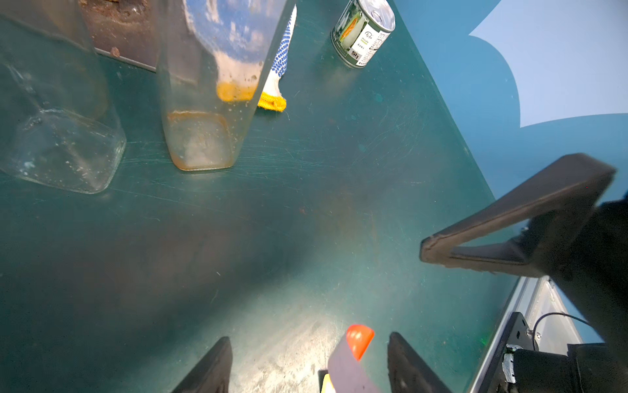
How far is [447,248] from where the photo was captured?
0.383 ft

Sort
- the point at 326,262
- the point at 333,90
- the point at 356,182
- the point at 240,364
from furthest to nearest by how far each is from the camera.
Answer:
the point at 333,90, the point at 356,182, the point at 326,262, the point at 240,364

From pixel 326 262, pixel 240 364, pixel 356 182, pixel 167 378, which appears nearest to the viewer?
pixel 167 378

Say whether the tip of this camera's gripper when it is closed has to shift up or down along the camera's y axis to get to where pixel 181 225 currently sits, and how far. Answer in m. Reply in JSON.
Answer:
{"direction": "up", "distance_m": 0.042}

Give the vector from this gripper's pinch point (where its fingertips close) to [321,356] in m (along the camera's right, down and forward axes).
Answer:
(0.011, 0.071, 0.105)

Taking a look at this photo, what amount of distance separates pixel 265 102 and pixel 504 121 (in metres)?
0.497

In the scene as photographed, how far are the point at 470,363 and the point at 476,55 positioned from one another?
1.719 feet

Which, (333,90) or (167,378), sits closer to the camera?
(167,378)

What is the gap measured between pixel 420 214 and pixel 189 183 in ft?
1.000

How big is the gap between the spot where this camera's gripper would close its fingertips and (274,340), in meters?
0.106

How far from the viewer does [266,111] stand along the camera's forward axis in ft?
0.789

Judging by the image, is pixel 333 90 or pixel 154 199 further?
pixel 333 90

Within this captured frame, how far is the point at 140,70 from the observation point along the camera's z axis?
0.612 ft

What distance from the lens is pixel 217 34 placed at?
102mm

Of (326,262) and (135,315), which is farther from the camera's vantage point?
(326,262)

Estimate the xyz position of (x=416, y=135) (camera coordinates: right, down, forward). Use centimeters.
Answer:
(18.7, -12.9, 38.5)

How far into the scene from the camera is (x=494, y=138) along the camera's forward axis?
0.466m

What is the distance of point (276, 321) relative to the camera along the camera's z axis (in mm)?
190

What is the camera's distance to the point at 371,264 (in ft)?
0.845

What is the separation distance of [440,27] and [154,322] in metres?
0.669

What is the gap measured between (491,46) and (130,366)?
0.675 meters

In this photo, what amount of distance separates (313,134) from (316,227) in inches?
4.24

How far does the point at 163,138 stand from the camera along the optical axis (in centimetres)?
18.2

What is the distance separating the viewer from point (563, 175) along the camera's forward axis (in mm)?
101

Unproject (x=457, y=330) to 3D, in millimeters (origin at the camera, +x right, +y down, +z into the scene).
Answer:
(204, 150, 302)

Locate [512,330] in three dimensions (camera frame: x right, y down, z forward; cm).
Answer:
(32.2, 17.1, 34.7)

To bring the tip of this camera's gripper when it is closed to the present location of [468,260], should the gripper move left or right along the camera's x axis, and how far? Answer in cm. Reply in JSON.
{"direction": "right", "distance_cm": 8.8}
